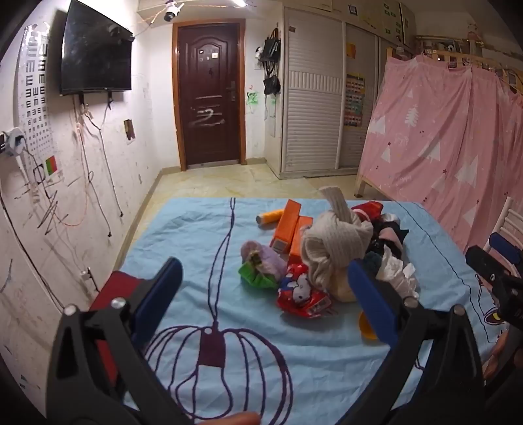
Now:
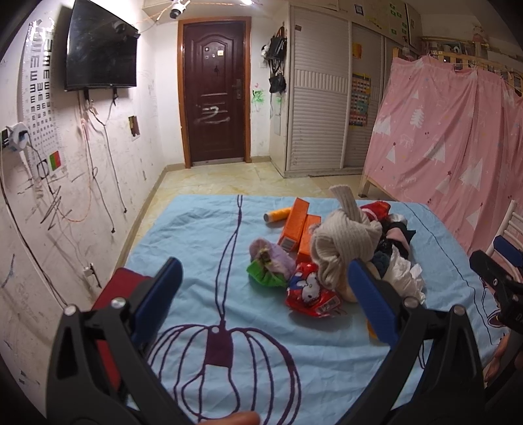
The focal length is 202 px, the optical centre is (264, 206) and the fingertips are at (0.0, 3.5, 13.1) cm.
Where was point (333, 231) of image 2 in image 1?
[323, 232]
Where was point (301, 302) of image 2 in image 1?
[292, 302]
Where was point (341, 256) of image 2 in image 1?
[331, 256]
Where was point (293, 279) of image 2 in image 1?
[283, 280]
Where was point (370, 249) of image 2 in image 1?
[361, 250]
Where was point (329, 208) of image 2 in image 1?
[322, 209]
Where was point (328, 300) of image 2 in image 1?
[319, 301]
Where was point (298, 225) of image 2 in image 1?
[289, 226]
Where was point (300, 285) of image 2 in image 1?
[291, 286]
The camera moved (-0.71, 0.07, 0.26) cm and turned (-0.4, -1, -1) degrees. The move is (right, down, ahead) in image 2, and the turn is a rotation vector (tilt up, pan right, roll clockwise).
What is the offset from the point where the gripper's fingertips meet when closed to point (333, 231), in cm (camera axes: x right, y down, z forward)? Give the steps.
Same point in image 1: (323, 232)
Lens distortion: small
Without the rotation = (323, 232) rotated by (0.4, 1, 1) degrees = (326, 232)
Disparity in x = 326 - 333 = -7 px, too small to triangulate
Depth: about 18.8 cm
Right of the camera: about 6.7 cm
Down from the camera: about 2.4 cm
From the fingertips = (right, down, depth) - fingertips = (6.7, 2.4, 18.8) - (0.0, 3.5, 13.1) = (6.7, -1.1, 5.7) cm
Would the fingertips close on that exact spot? no
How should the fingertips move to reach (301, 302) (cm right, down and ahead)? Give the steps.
Same point in image 1: (292, 302)
Lens distortion: small
Without the rotation = (292, 302) rotated by (0.4, 1, 1) degrees = (294, 301)
Disparity in x = 294 - 301 = -7 px, too small to triangulate
Depth: about 18.2 cm
Right of the camera: about 3.7 cm
Down from the camera: about 9.5 cm
From the fingertips = (right, down, depth) - fingertips = (3.7, 9.5, 18.2) - (0.0, 3.5, 13.1) = (3.7, 6.0, 5.1) cm
Would the fingertips close on that exact spot? no
